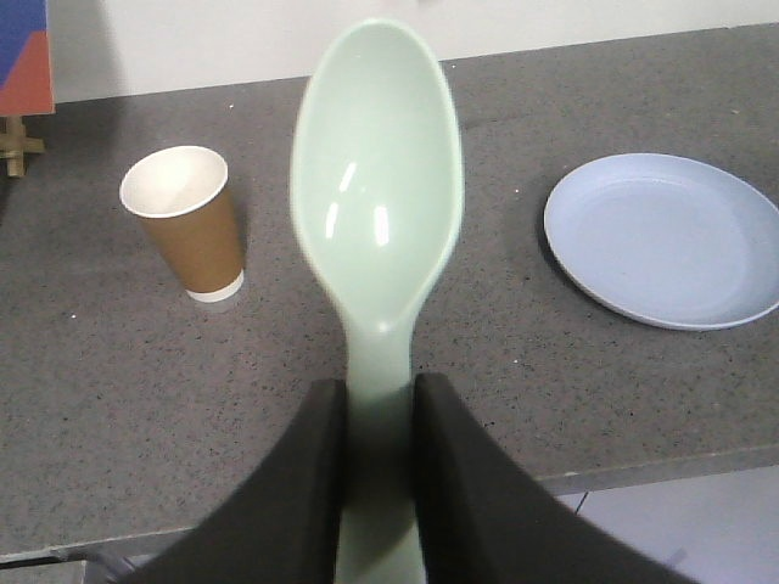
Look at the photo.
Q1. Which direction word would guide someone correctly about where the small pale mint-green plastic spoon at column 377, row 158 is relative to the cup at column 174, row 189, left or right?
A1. Right

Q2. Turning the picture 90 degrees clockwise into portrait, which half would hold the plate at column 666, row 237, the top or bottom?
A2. Bottom

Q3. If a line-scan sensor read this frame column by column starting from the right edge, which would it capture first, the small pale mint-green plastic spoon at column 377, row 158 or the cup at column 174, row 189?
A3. The small pale mint-green plastic spoon

